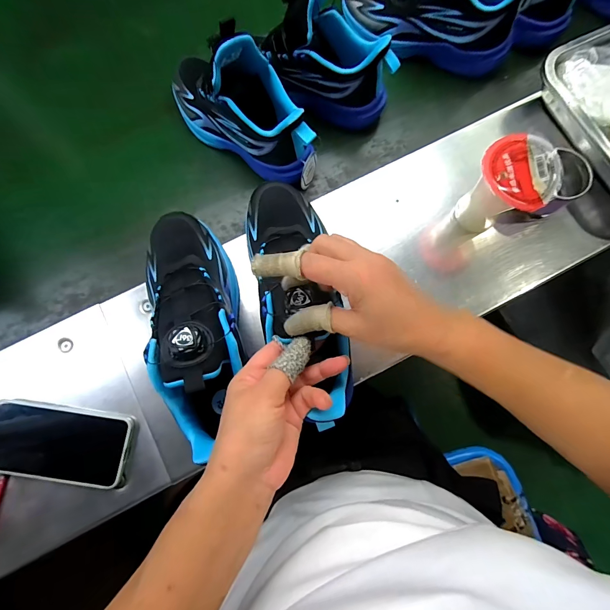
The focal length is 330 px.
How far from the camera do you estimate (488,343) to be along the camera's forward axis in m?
0.229

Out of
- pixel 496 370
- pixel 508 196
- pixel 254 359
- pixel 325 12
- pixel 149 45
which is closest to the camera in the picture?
pixel 496 370

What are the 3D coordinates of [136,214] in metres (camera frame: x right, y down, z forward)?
(-0.245, -0.132, 0.484)

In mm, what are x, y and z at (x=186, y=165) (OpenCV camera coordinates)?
(-178, -211, 502)

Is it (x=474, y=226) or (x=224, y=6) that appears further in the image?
(x=224, y=6)

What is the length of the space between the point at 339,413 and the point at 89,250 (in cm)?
40.4

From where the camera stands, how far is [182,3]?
0.600m

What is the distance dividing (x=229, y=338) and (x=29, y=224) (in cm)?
38.2

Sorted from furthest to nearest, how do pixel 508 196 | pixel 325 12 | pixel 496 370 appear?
pixel 325 12 → pixel 508 196 → pixel 496 370

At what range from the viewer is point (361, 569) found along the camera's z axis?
207mm

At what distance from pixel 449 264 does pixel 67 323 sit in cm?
55.4

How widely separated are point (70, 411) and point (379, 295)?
1.257 ft

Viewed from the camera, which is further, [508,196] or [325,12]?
[325,12]

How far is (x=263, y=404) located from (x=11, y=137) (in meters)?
1.191

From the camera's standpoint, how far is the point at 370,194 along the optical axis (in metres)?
0.463

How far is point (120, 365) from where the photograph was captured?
0.399 m

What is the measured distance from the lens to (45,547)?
1.210 ft

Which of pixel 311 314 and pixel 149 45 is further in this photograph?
pixel 149 45

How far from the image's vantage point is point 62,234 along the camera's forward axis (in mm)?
453

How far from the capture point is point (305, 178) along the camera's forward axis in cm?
45.6

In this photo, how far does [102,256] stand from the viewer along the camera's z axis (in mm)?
455

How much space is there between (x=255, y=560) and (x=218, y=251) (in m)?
0.299

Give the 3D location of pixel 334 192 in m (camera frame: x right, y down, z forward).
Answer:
(0.041, -0.158, 0.467)
